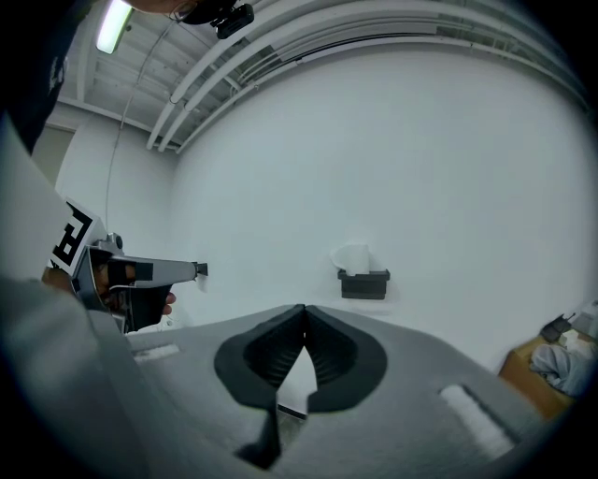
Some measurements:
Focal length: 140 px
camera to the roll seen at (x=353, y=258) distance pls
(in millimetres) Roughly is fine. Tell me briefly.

Looks like 475 millimeters.

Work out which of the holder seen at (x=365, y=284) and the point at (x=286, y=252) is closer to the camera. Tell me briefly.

The holder seen at (x=365, y=284) sits closer.

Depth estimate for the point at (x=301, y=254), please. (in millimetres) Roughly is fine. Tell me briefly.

629 millimeters, roughly.

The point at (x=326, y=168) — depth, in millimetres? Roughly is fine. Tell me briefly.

The camera is 600 millimeters from the point at (x=326, y=168).

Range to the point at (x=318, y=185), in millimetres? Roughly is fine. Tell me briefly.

That's 614 millimeters.

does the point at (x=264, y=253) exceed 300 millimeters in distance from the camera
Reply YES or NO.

YES

